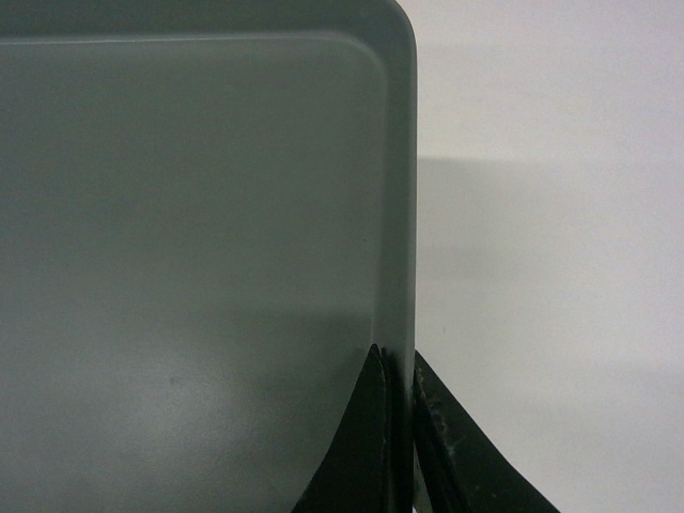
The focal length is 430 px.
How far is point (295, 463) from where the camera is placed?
3.96 inches

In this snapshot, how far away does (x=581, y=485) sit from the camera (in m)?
0.179

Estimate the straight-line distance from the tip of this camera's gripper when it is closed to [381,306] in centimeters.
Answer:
1.5

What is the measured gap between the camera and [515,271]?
21.7 centimetres

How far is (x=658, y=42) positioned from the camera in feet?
0.980

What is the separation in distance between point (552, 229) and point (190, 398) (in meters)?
0.196

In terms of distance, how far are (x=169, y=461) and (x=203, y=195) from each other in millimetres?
73

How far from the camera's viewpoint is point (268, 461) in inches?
3.95

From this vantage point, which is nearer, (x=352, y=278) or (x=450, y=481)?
(x=450, y=481)

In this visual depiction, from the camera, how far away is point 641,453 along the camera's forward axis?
182mm

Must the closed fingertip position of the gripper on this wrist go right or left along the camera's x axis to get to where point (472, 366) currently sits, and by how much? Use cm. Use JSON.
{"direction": "right", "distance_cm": 4.9}

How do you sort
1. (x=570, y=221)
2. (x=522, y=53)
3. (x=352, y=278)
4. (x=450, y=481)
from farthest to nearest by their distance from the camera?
(x=522, y=53) → (x=570, y=221) → (x=352, y=278) → (x=450, y=481)

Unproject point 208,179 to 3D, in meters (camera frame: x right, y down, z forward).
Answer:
(-0.042, -0.025, 0.130)

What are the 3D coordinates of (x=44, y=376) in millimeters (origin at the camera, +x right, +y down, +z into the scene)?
(-78, 30, 109)

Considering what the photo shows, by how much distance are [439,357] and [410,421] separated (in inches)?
4.86

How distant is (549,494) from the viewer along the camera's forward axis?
176 millimetres

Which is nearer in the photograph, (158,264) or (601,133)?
(158,264)

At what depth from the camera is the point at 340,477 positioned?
64 mm

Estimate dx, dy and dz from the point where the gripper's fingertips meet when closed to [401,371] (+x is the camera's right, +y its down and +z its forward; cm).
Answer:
(0.2, 0.0, -1.2)

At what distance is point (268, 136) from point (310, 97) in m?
0.020

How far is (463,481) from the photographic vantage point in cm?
6.3

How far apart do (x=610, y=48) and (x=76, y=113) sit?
0.332 m

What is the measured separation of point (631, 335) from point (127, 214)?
21.9 centimetres

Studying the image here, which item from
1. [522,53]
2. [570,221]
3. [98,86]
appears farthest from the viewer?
[522,53]

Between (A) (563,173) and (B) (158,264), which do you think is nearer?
(B) (158,264)

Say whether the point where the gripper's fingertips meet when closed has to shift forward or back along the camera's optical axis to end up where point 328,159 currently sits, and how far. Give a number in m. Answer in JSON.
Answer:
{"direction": "forward", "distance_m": 0.030}

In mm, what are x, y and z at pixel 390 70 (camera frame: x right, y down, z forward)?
(14, -62, 136)
